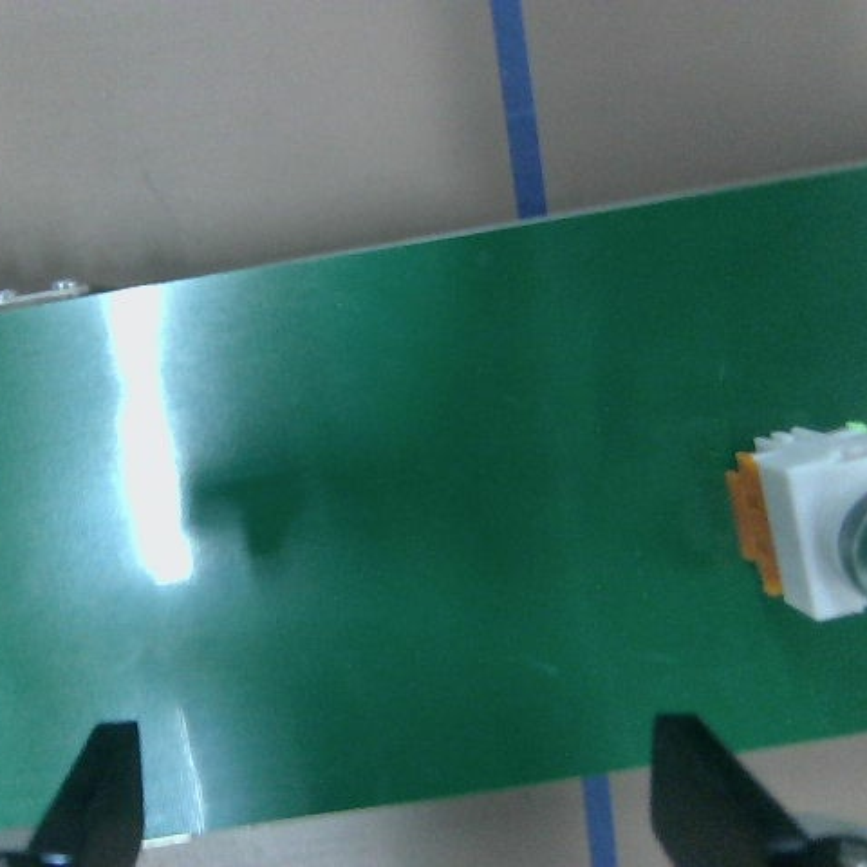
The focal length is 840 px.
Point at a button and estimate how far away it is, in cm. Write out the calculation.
Pixel: (826, 531)
Endpoints: (811, 430), (811, 618)
Apparent size = 618 - 430 = 188 px
Real size ≈ 4.8 cm
Depth = focal length * real size / apparent size = 840 * 4.8 / 188 = 21.4 cm
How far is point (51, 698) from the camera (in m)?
0.233
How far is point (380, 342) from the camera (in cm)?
22.2
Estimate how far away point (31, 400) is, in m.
0.224
